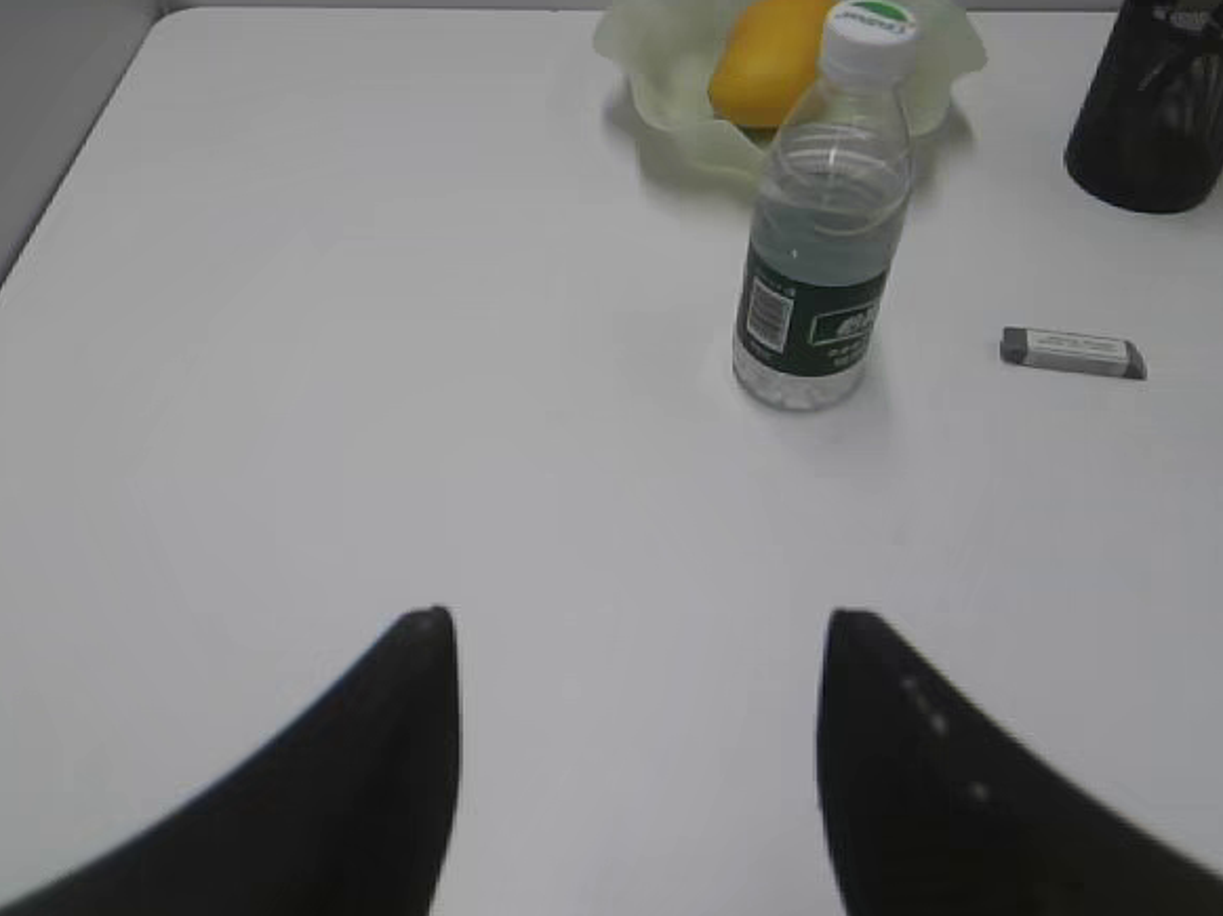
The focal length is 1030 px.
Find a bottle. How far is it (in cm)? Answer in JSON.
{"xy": [830, 207], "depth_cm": 38.1}
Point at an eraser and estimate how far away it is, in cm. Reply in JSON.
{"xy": [1030, 348], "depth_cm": 47.2}
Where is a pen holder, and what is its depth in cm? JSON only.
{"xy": [1175, 87], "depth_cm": 50.3}
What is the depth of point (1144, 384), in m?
0.47
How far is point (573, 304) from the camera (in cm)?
50.3
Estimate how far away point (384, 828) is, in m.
0.09
